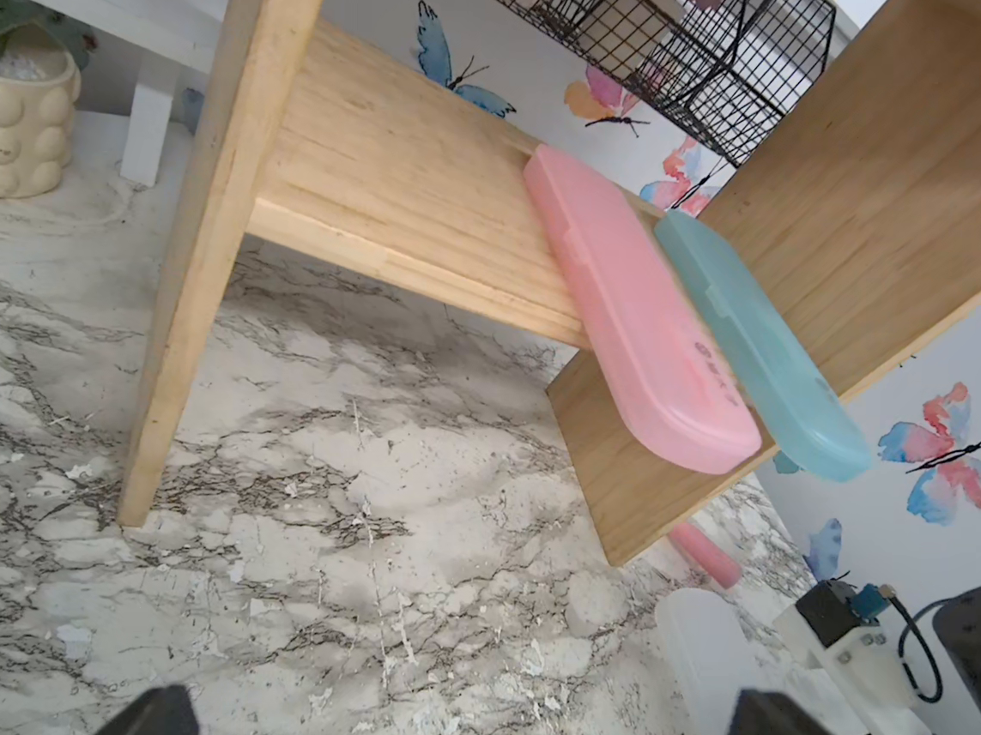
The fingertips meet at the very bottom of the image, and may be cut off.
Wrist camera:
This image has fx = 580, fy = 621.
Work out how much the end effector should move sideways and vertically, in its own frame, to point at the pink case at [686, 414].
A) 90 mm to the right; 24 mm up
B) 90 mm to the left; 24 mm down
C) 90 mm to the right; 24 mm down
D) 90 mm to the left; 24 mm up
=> C
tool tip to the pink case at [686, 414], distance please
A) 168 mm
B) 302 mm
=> A
